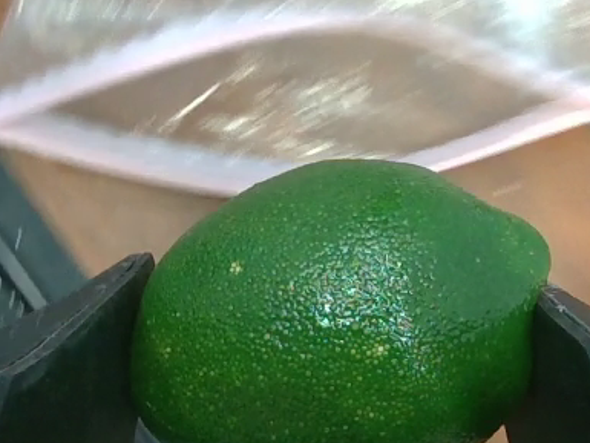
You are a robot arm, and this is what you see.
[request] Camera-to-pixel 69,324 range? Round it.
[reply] About 10 centimetres.
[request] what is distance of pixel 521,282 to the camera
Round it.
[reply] About 11 centimetres.
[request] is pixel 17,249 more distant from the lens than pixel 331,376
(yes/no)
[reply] Yes.
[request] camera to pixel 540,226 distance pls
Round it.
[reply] About 24 centimetres.
